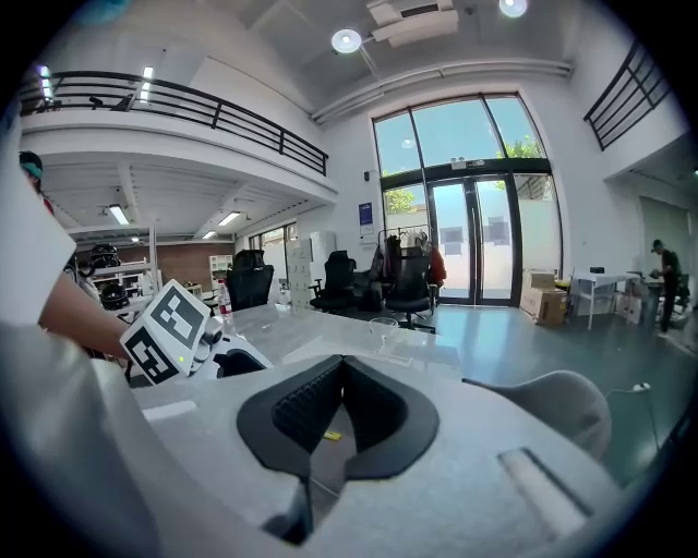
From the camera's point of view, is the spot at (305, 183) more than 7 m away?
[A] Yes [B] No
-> B
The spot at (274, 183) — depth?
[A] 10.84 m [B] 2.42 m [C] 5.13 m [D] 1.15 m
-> B
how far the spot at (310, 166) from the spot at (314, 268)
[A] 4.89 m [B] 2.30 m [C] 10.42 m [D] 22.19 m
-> B
